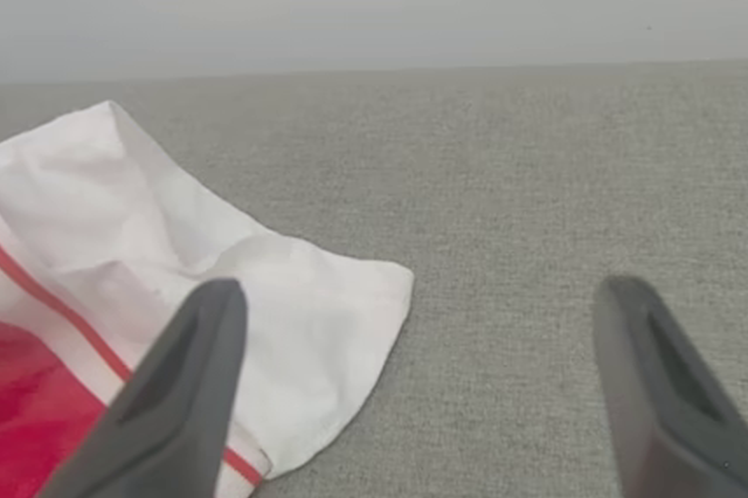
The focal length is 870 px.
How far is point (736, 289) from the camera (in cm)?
29.1
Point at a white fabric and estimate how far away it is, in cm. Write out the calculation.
Location: (117, 231)
Edge pixels: (34, 130), (366, 397)
Apparent size = √((366 - 34)² + (397 - 130)²) = 426 px
True size ≈ 12.5 cm
Distance = focal length × true size / apparent size = 870 × 12.5 / 426 = 25.5 cm
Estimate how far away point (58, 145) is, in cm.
24.4
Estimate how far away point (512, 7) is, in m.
0.587
